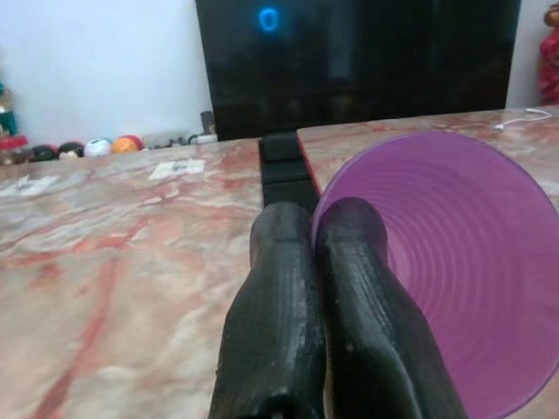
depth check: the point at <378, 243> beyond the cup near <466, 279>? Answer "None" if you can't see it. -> no
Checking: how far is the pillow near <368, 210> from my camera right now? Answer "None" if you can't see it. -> None
